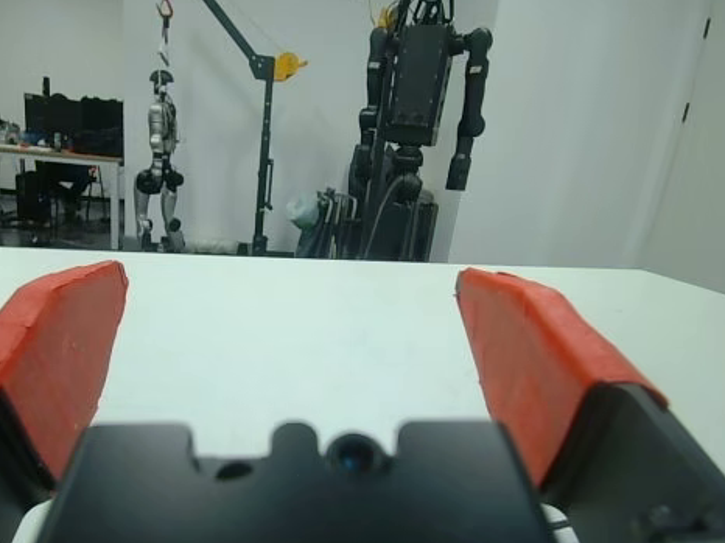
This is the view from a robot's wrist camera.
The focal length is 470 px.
Q: what's the real distance the spot at (291, 235) to the spot at (325, 248)
(in m) Just the number.
A: 0.41
Q: How far do you reckon the spot at (381, 119) is from the spot at (657, 154)? (in m) Just the number.
A: 1.65
Q: Could you tell me how far apart the spot at (58, 56) and the spot at (61, 7) really are? (in m) Just the number.
A: 0.37
Q: Report the depth value at the spot at (58, 56). (in m) Just the number.
A: 3.49
Q: What's the distance to the spot at (657, 154) from the camera position? (in m) Just the number.
A: 2.62
Q: Less than 7 m from the camera: is that where the spot at (291, 235) is? Write 1 for yes and 0 for no.
A: 1
Q: How much distance separates the camera from the spot at (61, 7)? (in m) Just the number.
A: 3.49
